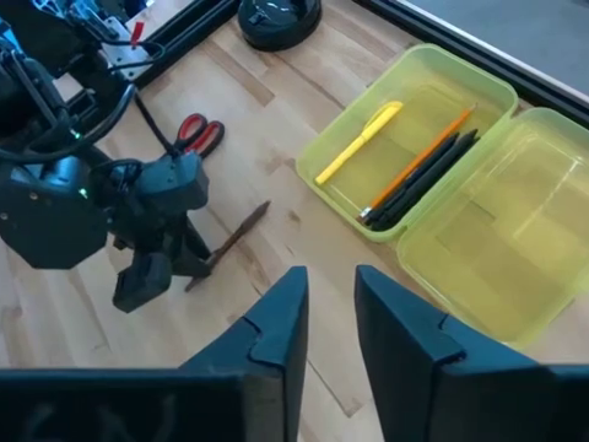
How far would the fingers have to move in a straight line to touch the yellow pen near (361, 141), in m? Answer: 0.373 metres.
